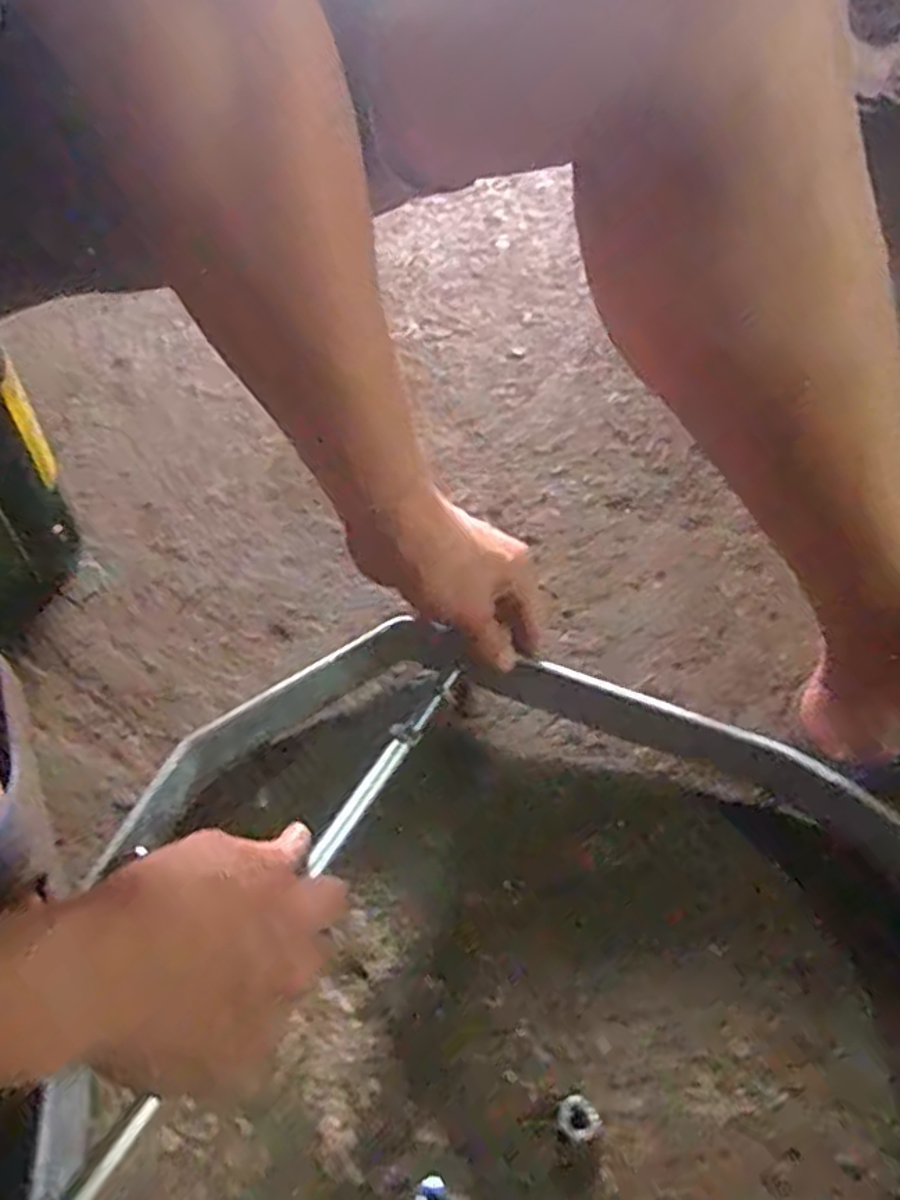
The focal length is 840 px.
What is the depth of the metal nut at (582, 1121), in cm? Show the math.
Endpoints: (579, 1093), (579, 1144)
Physical size ~ 2.5 cm
Apparent size = 1144 - 1093 = 51 px
Distance from the camera = focal length * physical size / apparent size = 840 * 2.5 / 51 = 41.2 cm
